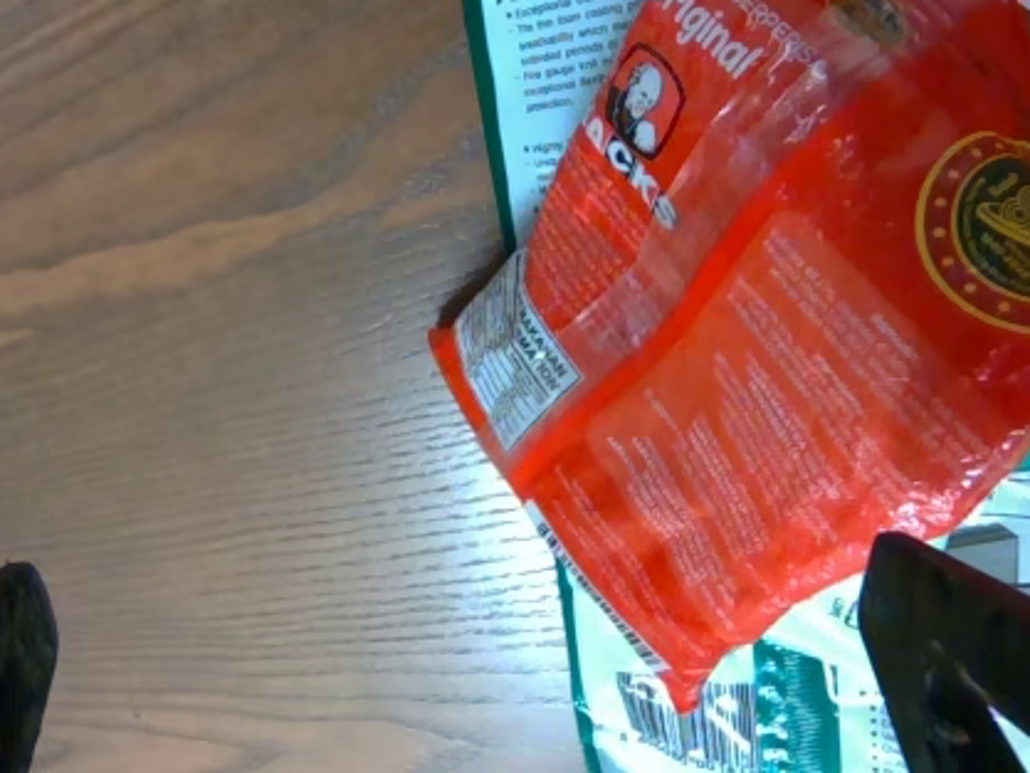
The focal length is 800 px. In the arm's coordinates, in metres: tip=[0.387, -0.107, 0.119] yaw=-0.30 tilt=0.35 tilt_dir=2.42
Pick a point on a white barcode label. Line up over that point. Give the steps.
White barcode label: pixel (519, 366)
Going straight down, the gripper lands at: (549, 406)
Error right in the image ≈ -0.008 m
Error up in the image ≈ 0.006 m
Image right, in the arm's axes = (cos(yaw), sin(yaw)) = (cos(-0.30), sin(-0.30)) = (0.955, -0.296)
Image up, in the arm's axes = (-sin(yaw), cos(yaw)) = (0.296, 0.955)
Move = error right × image right + error up × image up = -0.008 × (0.955, -0.296) + 0.006 × (0.296, 0.955) = (-0.006, 0.008) m
Target = tip + move = (0.387, -0.107) + (-0.006, 0.008) = (0.381, -0.099) m
Distance to move = √((-0.006)² + 0.008²) = 0.010 m
Lined up before moving (within 0.02 m)? 0.010 < 0.02, so yes
